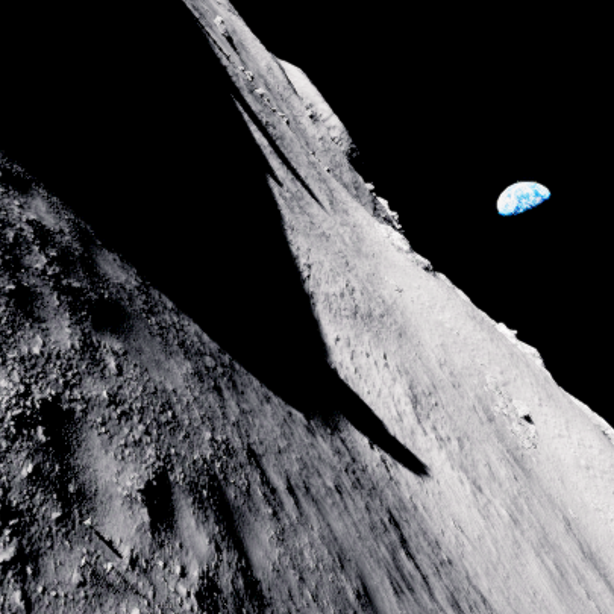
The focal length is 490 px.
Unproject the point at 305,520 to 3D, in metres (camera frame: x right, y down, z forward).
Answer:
(-0.04, 3.21, 7.08)

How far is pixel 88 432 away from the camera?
11.3 feet

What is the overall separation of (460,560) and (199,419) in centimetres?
1907

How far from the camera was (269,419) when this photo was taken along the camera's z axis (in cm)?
992

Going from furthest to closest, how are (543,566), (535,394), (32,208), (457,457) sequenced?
(535,394) → (457,457) → (543,566) → (32,208)

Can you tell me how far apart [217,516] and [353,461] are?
44.8 feet

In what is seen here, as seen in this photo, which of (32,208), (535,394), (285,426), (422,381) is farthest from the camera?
(535,394)

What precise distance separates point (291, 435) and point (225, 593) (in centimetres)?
737

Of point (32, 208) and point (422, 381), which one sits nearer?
point (32, 208)

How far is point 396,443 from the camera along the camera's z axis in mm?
28392

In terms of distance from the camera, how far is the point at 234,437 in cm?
672

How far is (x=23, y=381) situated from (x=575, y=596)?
37.5 meters

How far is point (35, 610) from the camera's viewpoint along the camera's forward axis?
2.09 metres

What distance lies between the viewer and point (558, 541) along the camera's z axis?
3844cm

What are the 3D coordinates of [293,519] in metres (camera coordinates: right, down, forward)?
(-0.21, 2.97, 6.58)

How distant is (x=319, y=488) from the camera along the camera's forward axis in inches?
377

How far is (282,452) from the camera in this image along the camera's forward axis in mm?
8894

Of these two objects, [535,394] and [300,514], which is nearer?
[300,514]

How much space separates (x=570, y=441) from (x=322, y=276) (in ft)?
146

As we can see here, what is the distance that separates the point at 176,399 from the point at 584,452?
237ft

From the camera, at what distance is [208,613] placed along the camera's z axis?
10.7 feet

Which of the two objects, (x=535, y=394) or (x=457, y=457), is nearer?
(x=457, y=457)

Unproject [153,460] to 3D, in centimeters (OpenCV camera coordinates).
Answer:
(-134, 135, 403)
